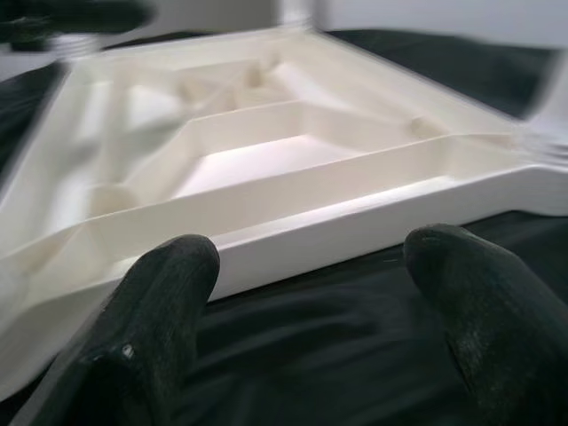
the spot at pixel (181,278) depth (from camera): 7.3 centimeters
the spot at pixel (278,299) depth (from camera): 16.0 centimeters
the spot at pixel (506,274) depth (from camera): 6.8 centimeters
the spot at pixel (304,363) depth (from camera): 13.8 centimeters
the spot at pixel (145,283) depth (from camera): 7.0 centimeters
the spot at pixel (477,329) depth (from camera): 6.9 centimeters
